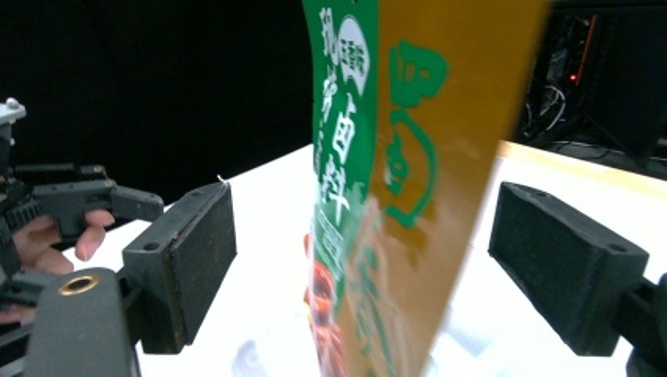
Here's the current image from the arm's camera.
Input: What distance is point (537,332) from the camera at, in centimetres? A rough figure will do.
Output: 23
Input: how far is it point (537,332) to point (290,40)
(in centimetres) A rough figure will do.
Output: 116
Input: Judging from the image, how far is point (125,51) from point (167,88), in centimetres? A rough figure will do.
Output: 14
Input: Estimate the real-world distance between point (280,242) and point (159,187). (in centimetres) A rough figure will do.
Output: 89
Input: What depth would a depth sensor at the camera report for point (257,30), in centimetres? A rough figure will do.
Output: 109
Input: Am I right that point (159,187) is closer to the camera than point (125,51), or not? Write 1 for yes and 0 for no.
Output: 0
